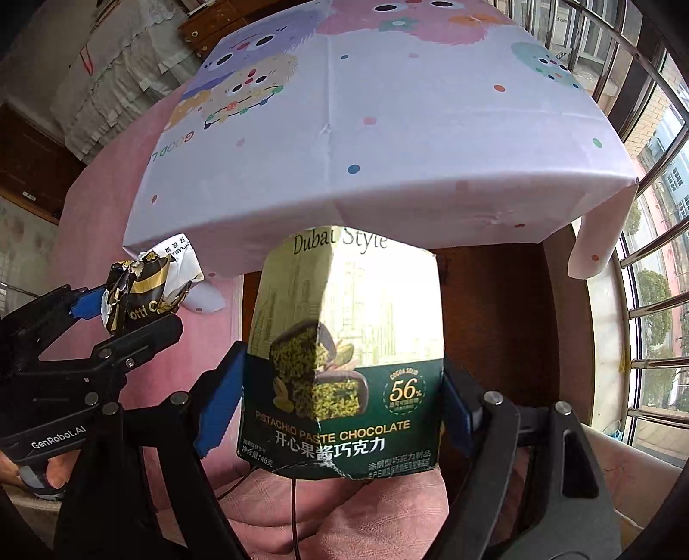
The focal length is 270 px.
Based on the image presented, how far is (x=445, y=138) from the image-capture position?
217mm

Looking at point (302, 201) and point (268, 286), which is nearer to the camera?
point (268, 286)

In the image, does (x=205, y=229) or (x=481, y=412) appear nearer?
(x=481, y=412)

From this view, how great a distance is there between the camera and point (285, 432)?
0.078 metres

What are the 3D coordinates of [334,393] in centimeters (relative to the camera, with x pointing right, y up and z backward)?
(-0.1, -3.8, -7.7)

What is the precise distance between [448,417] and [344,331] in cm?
5.3

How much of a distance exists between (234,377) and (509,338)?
93.4 centimetres

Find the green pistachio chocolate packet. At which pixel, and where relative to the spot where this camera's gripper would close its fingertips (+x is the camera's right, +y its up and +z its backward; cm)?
(345, 302), offset (0.1, 2.7, 4.4)

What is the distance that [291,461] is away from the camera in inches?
2.87

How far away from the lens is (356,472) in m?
0.072

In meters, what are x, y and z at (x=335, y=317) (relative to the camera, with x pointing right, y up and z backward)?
(-0.001, -0.014, -0.083)

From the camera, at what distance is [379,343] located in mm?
87

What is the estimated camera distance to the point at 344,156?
23.7 centimetres

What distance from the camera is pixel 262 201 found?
0.242 metres

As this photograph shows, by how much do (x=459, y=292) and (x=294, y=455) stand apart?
896mm

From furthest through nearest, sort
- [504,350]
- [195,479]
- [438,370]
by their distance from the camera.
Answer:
[504,350]
[438,370]
[195,479]

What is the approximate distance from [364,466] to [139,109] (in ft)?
7.322

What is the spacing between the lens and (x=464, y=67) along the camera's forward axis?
0.254 metres
